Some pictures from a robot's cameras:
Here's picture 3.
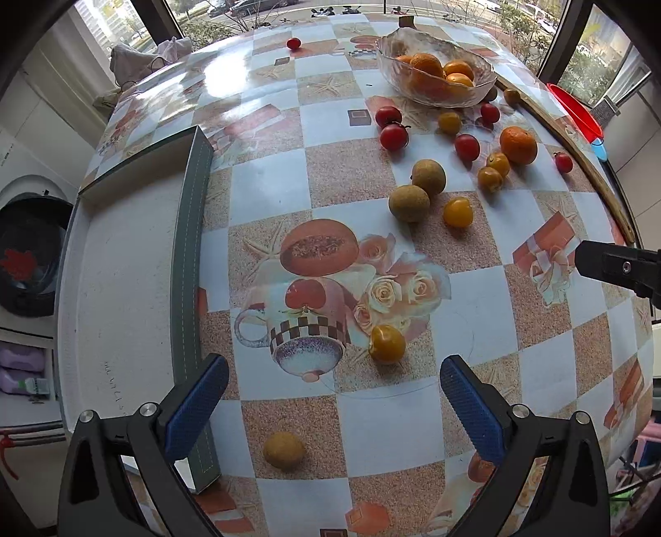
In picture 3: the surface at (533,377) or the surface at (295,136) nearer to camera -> surface at (533,377)
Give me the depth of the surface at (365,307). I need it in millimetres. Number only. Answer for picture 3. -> 160
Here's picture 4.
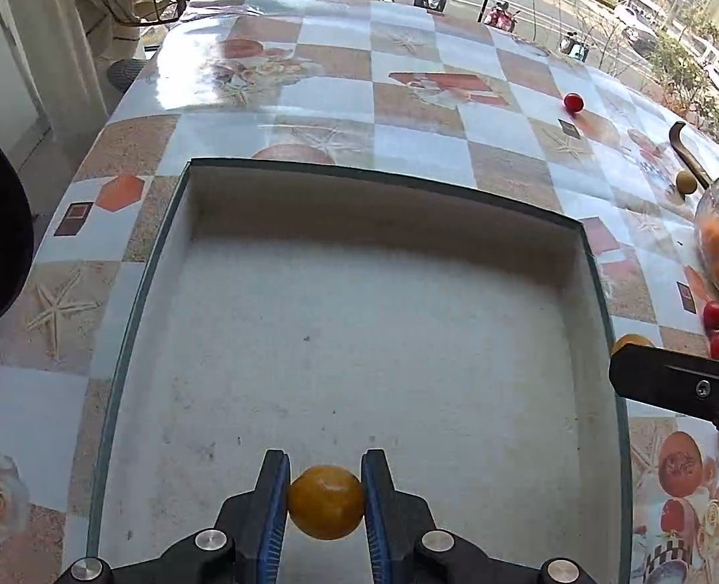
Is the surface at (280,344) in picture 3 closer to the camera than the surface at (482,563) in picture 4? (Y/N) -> N
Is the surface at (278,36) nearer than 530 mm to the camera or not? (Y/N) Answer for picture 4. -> Y
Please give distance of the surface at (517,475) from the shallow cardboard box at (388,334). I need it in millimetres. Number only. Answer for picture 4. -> 88
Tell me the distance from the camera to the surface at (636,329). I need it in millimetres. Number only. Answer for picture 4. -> 222
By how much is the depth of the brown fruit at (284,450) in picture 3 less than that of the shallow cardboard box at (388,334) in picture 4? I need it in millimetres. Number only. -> 62
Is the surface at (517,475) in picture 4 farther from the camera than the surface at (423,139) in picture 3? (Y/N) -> N
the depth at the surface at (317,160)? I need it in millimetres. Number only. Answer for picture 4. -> 242
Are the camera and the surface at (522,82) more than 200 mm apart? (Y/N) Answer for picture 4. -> Y
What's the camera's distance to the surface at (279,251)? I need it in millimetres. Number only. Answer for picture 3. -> 175
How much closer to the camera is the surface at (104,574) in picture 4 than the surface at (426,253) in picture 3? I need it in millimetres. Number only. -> 112
